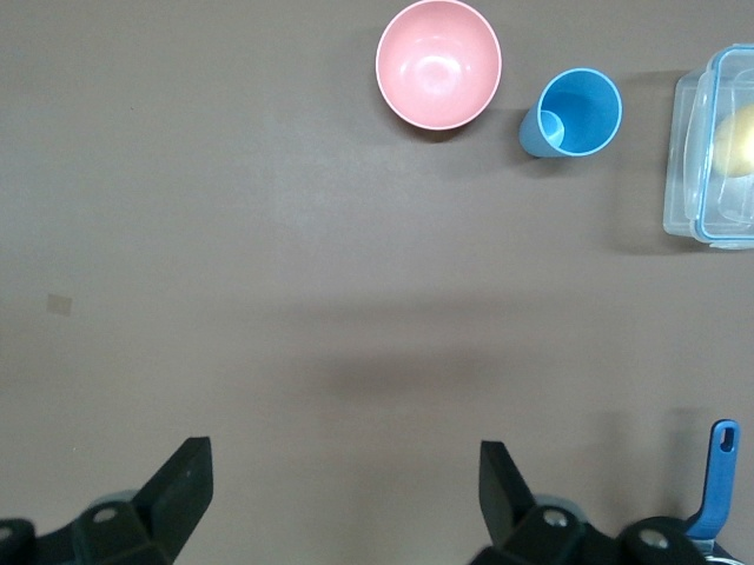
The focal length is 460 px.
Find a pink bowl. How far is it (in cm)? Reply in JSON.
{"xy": [438, 52], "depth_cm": 52.1}
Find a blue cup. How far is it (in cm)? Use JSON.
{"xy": [577, 112], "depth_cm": 50.9}
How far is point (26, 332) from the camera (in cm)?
57.8
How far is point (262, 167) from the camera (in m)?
0.553
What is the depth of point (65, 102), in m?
0.543
